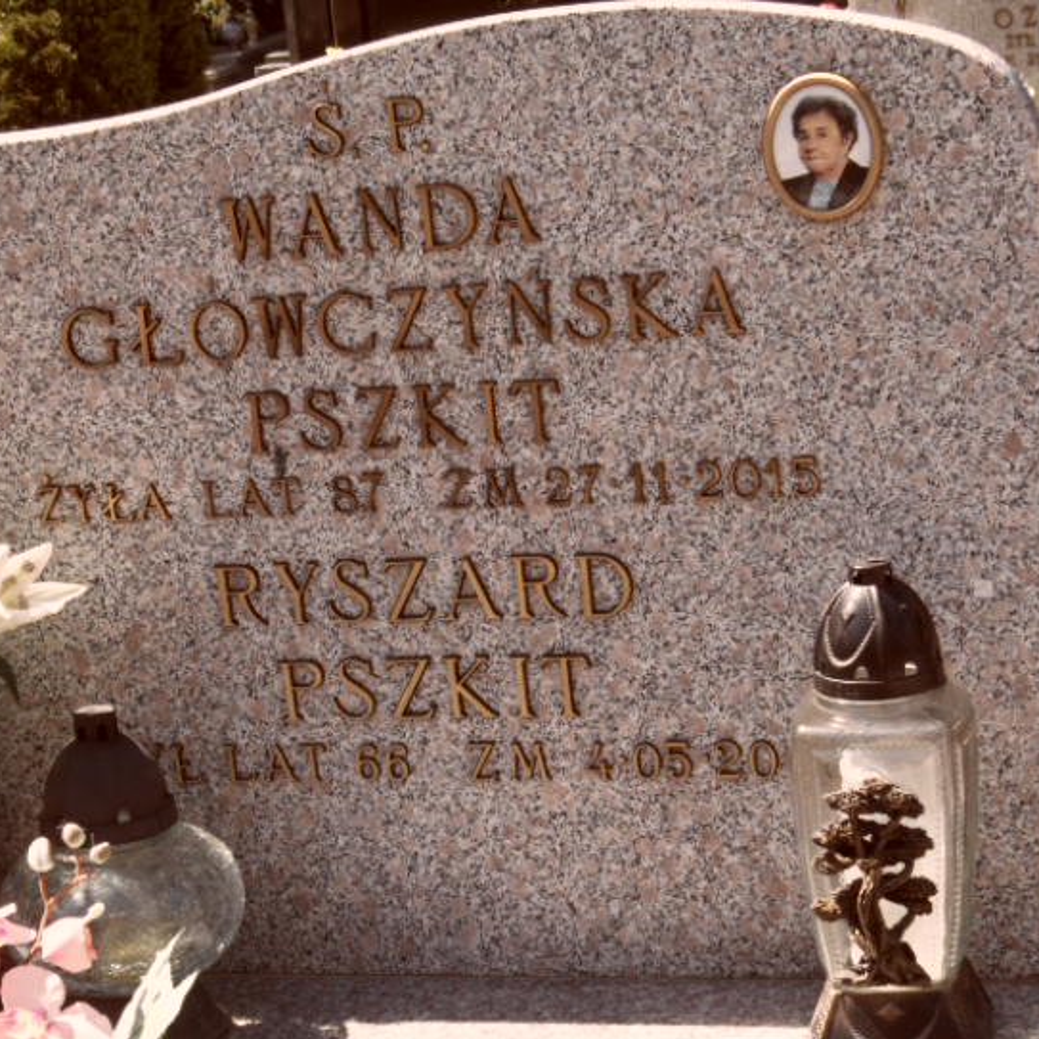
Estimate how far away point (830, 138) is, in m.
2.24
